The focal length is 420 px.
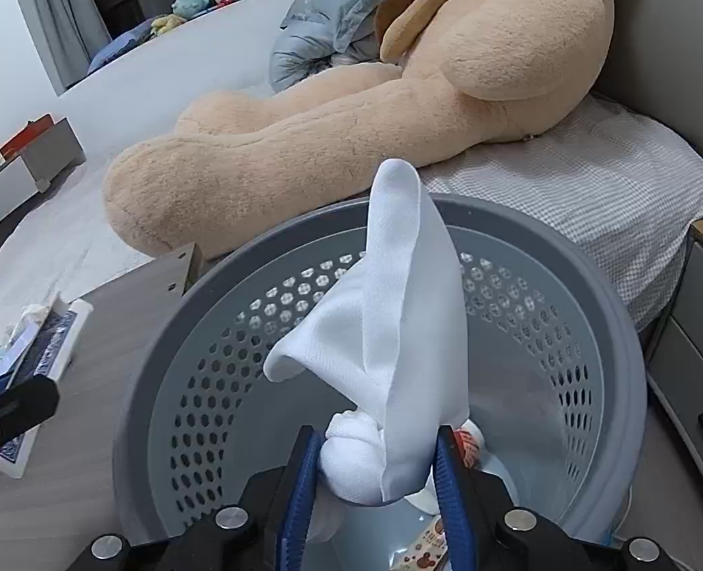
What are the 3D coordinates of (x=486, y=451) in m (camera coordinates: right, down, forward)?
(0.127, 0.153, 0.353)

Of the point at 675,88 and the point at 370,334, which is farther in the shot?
the point at 675,88

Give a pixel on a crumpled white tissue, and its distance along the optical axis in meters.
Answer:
[399,317], 0.108 meters

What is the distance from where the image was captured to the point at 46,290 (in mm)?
680

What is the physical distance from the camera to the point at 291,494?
0.266 ft

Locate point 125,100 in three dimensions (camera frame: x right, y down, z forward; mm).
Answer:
(-1006, -862, 1533)

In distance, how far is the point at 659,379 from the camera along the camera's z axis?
0.579 metres

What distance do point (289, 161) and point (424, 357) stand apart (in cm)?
43.7

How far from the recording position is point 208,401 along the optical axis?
25.9cm

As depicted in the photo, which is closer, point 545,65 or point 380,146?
point 545,65

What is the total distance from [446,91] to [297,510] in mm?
553

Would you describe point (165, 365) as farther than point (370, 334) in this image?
Yes

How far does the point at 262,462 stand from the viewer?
0.293 meters

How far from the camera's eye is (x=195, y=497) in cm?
20.8

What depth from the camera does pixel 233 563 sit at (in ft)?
0.199

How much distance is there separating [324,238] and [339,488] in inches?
8.11

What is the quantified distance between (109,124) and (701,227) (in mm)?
2068

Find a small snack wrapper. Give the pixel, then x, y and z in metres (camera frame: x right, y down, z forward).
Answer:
(419,561), at (0.057, 0.234, 0.296)

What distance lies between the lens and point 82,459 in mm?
212
